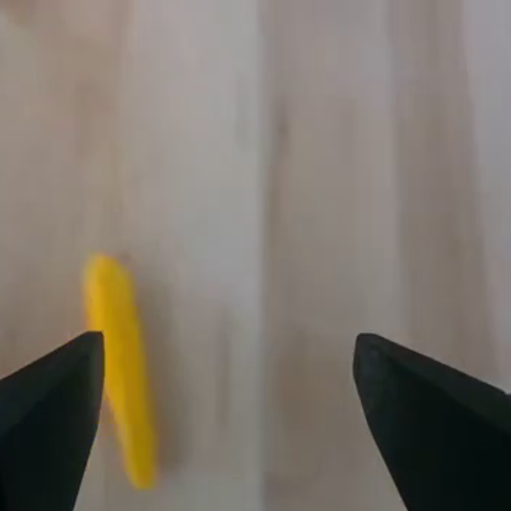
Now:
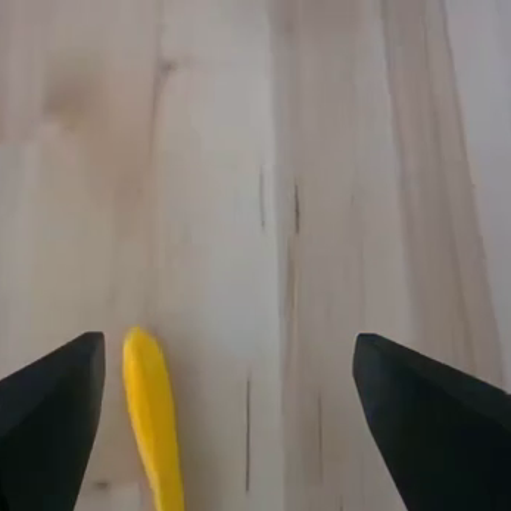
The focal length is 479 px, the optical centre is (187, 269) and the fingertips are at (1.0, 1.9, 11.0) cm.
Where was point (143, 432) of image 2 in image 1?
[109, 373]
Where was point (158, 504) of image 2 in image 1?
[126, 447]
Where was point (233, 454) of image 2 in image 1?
[206, 396]
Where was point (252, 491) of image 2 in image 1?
[226, 434]
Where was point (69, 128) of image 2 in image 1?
[19, 23]
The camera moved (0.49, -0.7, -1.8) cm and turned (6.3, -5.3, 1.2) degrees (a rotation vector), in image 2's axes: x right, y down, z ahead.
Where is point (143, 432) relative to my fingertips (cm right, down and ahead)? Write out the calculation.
Same point in image 1: (109, 373)
Lens distortion: small
Without the rotation = (109, 373) rotated by (-6.3, 5.3, -1.2) degrees = (155, 430)
Disparity in x = 155 - 143 = 12 px
Pixels from centre = 155 - 187 = -32 px
Depth = (focal length * move right - pixels from centre * move ahead) / disparity = (479 * 0.49 - (-32) * (-1.8)) / 12 = (234.71 - 57.6) / 12 = 177.11 / 12 = 14.8 cm
Right of the camera = (x - centre x) * depth / focal length = (143 - 187) * 14.8 / 479 = -1.4 cm
Down from the camera = (y - centre y) * depth / focal length = (432 - 269) * 14.8 / 479 = 5.0 cm
Offset = (right, down, depth) - fingertips = (-1.4, 5.0, 14.8) - (1.0, 1.9, 11.0) = (-2.4, 3.1, 3.8) cm
Would closing now pinch that exact spot? no
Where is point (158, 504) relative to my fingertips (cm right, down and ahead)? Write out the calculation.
Same point in image 1: (126, 447)
Lens distortion: small
Without the rotation = (126, 447) rotated by (-6.3, 5.3, -1.2) degrees = (173, 509)
Disparity in x = 173 - 158 = 15 px
Pixels from centre = 173 - 187 = -14 px
Depth = (focal length * move right - pixels from centre * move ahead) / disparity = (479 * 0.49 - (-14) * (-1.8)) / 15 = (234.71 - 25.2) / 15 = 209.51 / 15 = 14.0 cm
Right of the camera = (x - centre x) * depth / focal length = (158 - 187) * 14.0 / 479 = -0.8 cm
Down from the camera = (y - centre y) * depth / focal length = (504 - 269) * 14.0 / 479 = 6.9 cm
Offset = (right, down, depth) - fingertips = (-0.8, 6.9, 14.0) - (1.0, 1.9, 11.0) = (-1.8, 5.0, 3.0) cm
Would closing now pinch that exact spot? no
